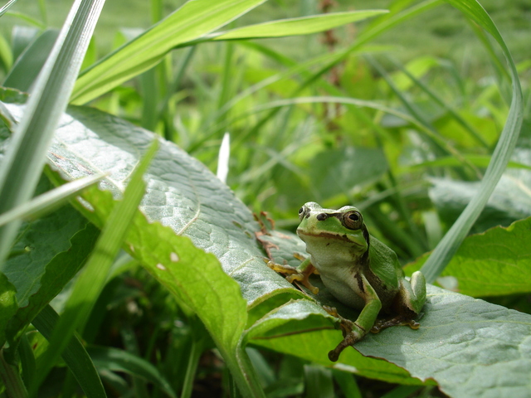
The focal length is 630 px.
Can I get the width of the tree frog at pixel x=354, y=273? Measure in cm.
1.7 cm
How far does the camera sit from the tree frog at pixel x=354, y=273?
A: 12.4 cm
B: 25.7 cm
A: 12.4 cm
